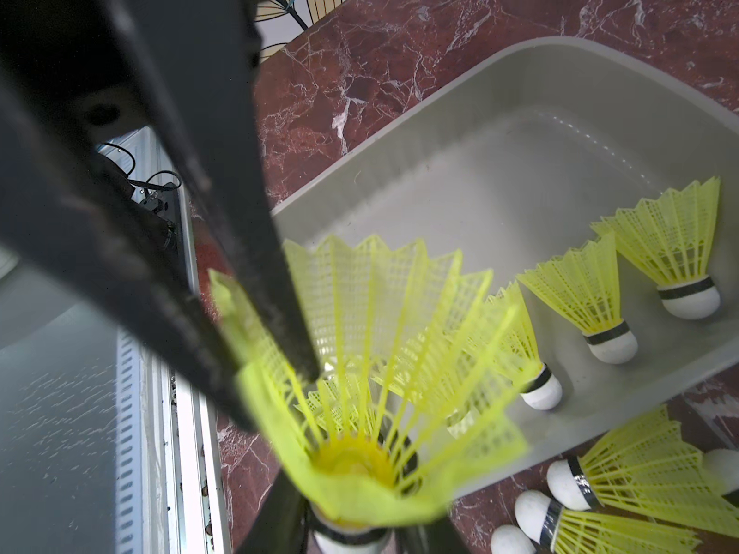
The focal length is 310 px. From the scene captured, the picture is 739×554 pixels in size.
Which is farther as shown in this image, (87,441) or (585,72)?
(87,441)

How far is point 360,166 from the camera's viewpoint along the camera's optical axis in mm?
304

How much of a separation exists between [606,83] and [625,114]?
0.087ft

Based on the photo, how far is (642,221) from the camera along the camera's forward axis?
21.4cm

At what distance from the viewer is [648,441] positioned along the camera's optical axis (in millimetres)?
179

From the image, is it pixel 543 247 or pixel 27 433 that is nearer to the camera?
pixel 543 247

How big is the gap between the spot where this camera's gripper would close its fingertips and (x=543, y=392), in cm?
17.2

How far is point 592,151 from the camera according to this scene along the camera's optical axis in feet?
0.928

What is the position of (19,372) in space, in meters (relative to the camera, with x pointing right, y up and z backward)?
(-0.525, -0.133, -0.431)

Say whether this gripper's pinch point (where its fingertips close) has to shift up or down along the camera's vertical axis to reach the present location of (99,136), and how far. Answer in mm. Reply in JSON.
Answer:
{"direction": "up", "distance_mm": 84}

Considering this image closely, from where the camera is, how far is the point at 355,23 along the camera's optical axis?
466 millimetres

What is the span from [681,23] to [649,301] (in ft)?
0.857

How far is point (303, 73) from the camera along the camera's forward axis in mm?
466

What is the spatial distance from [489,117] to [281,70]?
35.0cm

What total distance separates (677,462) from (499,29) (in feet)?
1.351

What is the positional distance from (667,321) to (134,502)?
19.32 inches

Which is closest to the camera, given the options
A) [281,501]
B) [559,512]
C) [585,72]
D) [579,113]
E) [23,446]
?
[281,501]

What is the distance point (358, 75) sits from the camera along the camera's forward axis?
1.391 feet

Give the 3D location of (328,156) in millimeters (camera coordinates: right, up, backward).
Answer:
(-53, 143, -391)

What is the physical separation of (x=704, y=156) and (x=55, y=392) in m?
0.704

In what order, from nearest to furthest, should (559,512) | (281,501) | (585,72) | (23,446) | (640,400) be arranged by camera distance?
(281,501) < (640,400) < (559,512) < (585,72) < (23,446)

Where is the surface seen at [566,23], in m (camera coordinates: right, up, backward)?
(0.210, 0.254, -0.346)

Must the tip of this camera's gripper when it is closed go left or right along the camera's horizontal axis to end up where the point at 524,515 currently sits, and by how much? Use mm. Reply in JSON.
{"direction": "right", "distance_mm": 101}

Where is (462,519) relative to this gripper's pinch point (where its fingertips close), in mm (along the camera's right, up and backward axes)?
(71, -110, -132)

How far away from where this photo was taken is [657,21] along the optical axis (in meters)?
0.313

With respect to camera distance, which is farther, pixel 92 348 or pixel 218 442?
pixel 92 348

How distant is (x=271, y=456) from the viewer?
284 millimetres
